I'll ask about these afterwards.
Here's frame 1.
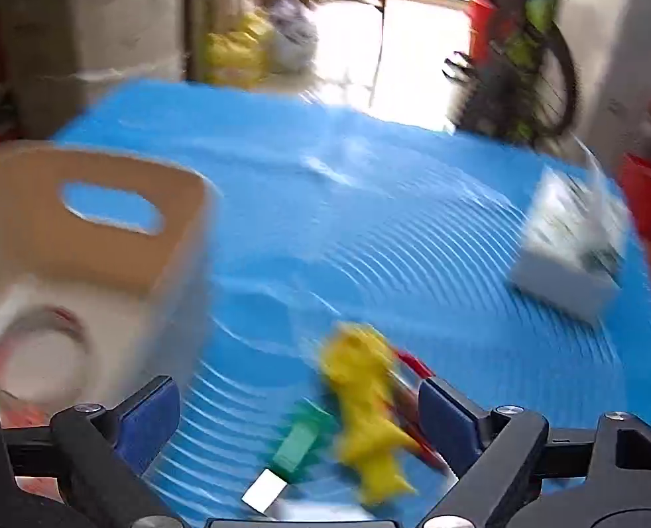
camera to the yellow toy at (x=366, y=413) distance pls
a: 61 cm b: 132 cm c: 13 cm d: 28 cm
d
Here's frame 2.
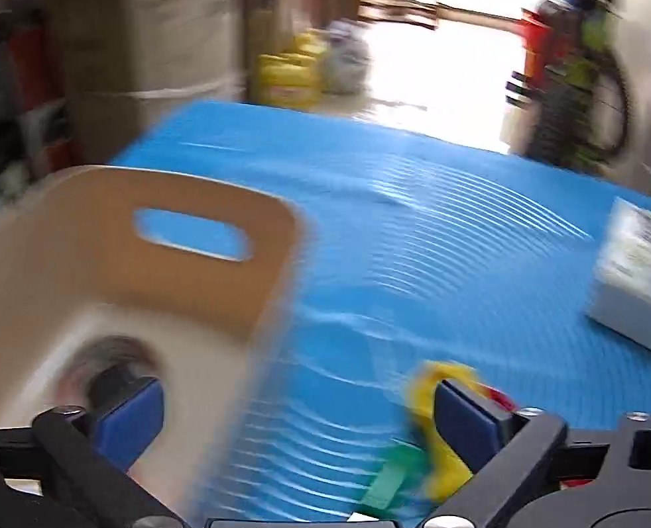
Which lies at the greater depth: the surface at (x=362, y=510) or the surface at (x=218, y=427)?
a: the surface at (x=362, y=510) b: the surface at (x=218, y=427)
b
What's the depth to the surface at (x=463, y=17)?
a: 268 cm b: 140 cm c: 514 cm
a
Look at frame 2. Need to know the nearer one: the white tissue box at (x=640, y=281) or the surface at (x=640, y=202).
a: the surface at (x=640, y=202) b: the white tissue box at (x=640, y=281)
b
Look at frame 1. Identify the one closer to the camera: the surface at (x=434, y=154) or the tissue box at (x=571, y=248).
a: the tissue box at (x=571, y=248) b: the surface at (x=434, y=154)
a
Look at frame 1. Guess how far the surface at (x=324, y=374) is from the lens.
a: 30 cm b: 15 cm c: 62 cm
a
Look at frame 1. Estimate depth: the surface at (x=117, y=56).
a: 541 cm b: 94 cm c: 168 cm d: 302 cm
b
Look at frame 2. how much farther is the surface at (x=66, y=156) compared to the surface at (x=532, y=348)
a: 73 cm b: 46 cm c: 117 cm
a
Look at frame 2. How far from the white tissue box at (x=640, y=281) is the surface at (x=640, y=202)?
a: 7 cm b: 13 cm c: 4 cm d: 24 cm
d
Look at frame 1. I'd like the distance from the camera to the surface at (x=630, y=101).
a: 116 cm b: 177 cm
a
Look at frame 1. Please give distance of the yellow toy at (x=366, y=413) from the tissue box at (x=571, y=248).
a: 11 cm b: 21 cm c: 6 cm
b
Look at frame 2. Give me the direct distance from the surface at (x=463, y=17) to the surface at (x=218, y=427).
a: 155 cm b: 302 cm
b
